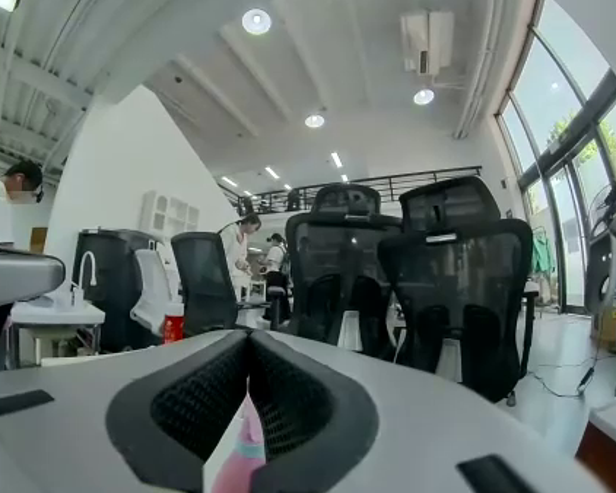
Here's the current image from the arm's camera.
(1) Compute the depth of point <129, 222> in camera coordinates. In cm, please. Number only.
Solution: 221.4
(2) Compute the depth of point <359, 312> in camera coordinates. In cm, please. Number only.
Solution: 86.5
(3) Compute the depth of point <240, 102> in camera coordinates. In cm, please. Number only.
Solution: 513.3
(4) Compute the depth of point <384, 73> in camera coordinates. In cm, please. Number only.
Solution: 401.2
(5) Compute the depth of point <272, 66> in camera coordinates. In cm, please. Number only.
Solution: 411.3
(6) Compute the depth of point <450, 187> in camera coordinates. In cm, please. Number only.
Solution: 62.5
